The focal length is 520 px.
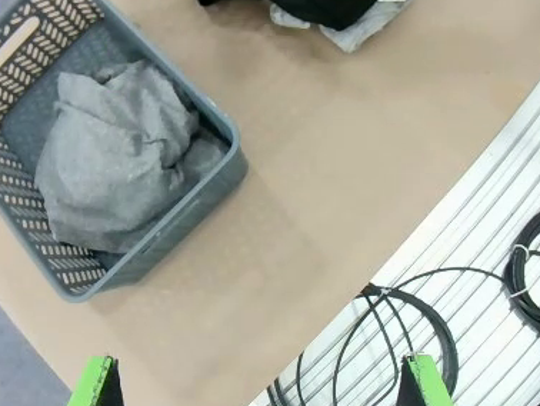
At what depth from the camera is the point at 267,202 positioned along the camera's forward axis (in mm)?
557

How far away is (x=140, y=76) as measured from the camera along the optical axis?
1.689 ft

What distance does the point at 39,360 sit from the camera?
4.787ft

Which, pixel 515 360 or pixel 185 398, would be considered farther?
pixel 515 360

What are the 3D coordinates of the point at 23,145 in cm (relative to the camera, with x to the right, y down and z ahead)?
(-30.7, -7.2, 59.4)

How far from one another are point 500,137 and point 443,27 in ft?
0.669

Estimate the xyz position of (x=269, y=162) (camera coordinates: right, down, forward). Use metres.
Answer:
(-0.001, -0.044, 0.562)

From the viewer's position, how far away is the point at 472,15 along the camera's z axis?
0.553 metres

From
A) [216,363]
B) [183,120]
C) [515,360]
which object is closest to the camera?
[183,120]

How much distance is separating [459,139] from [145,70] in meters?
0.347

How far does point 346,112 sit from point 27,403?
1.440 metres

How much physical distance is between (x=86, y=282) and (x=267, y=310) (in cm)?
19.2

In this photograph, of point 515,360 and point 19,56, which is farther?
point 515,360

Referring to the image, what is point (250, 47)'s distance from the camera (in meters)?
0.579

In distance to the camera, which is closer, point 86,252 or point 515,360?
point 86,252

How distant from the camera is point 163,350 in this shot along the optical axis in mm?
551

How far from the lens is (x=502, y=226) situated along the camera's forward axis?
663 millimetres

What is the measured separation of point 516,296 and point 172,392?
450 mm

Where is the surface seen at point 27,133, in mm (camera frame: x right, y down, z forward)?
(-302, -86, 595)

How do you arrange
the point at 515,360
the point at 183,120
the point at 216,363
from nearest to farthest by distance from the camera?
1. the point at 183,120
2. the point at 216,363
3. the point at 515,360

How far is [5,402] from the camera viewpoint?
1.456 metres

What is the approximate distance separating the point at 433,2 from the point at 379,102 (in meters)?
0.146

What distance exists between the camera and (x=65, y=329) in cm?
56.7
